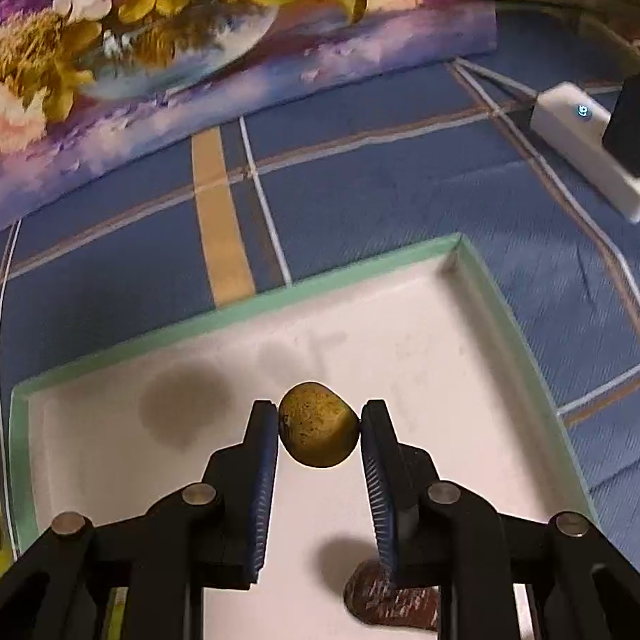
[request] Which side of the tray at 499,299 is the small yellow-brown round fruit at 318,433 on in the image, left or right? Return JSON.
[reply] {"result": "left"}
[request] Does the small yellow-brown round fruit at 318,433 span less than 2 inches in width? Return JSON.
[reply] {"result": true}
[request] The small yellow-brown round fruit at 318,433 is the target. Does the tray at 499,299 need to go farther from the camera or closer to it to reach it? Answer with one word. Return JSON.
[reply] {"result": "closer"}
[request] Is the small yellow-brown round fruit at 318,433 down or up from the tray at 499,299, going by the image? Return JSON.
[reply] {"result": "down"}
